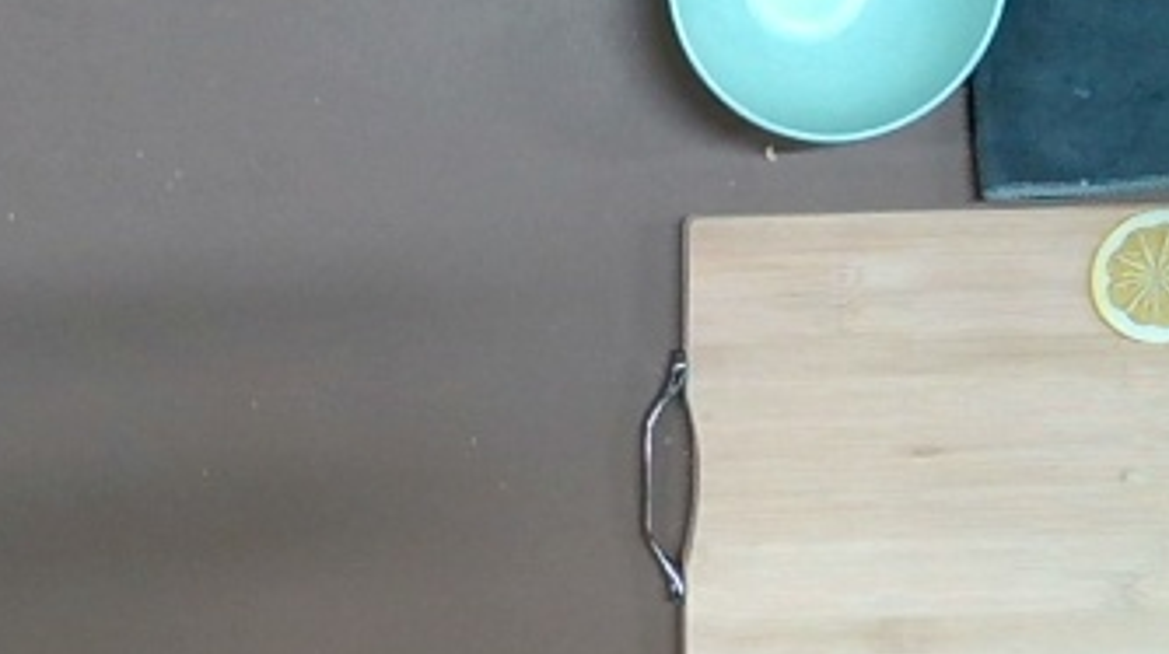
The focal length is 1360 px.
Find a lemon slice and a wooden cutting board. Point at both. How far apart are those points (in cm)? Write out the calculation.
Lemon slice: pixel (1163, 264), depth ≈ 58.4 cm
Wooden cutting board: pixel (960, 491), depth ≈ 60.6 cm
Difference in the image plane ≈ 12.9 cm
Depth difference = 60.6 − 58.4 = 2.2 cm
Distance = √(difference in the image plane² + depth difference²) = √(12.9² + 2.2²) = 13.1 cm
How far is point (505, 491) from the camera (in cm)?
62.2
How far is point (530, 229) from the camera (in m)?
0.60
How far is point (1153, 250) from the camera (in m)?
0.58
